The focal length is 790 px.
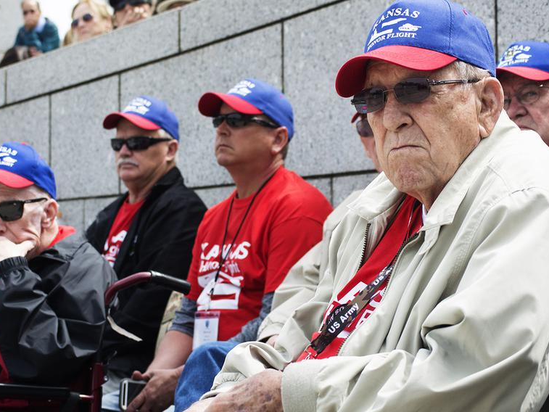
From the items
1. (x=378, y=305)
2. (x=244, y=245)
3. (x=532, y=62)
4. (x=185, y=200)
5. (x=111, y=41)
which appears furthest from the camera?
(x=111, y=41)

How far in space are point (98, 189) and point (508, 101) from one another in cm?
512

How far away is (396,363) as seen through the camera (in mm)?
1921

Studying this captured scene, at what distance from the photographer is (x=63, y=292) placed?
3587 mm

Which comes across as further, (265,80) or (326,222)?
(265,80)

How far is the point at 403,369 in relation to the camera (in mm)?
1901

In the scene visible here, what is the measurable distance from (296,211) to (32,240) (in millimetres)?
1331

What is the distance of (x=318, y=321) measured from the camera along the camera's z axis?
275 centimetres

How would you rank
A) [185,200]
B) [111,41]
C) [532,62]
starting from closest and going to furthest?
[532,62], [185,200], [111,41]

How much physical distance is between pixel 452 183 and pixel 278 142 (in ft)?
8.31

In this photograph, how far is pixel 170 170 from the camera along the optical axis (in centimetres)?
535

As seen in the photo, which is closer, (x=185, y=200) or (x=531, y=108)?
(x=531, y=108)

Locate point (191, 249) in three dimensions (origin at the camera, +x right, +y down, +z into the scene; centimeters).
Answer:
(-51, 27, 485)

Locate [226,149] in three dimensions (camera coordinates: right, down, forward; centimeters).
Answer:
(-28, -33, 459)

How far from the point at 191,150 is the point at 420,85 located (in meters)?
4.59

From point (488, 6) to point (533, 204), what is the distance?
2.88m

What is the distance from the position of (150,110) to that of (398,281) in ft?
11.7

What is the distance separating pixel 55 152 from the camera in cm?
843

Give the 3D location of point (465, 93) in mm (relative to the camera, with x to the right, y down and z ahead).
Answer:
(551, -325, 2278)

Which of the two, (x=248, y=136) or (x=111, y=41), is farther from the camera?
(x=111, y=41)

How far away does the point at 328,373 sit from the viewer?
1.98m

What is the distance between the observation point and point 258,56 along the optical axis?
6.13 meters

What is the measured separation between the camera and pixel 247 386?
7.02 feet
